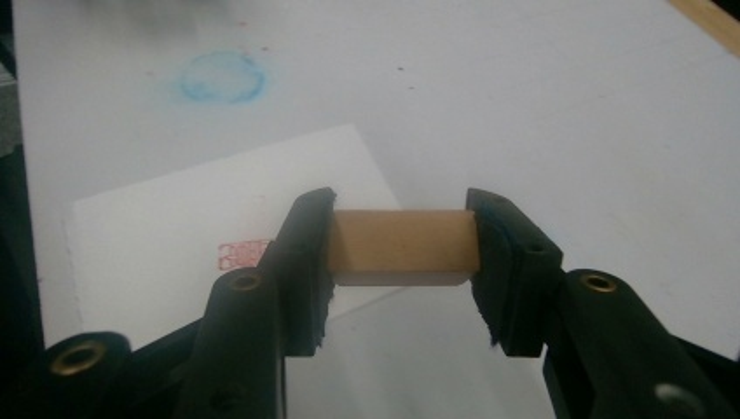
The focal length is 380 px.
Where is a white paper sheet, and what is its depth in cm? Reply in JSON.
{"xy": [150, 231], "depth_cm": 17.9}
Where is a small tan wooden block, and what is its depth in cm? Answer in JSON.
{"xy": [393, 248], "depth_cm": 8.5}
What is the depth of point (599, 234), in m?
0.208
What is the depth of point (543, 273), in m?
0.068
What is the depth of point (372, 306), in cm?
17.3
